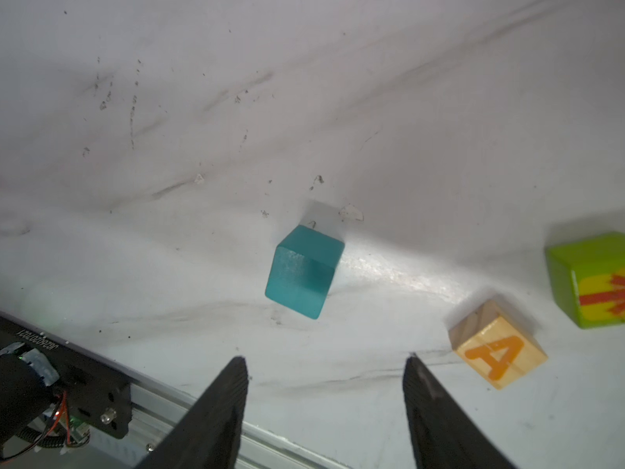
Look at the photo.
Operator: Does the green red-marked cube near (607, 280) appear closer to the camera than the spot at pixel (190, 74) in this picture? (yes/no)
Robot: Yes.
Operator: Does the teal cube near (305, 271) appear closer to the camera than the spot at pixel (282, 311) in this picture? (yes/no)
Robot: Yes.
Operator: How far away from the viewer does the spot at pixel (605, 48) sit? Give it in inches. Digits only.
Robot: 3.6
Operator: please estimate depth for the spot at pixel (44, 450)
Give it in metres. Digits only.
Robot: 0.317
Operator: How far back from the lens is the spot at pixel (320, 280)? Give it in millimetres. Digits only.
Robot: 124
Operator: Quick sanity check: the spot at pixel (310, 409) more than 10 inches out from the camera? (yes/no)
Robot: No.
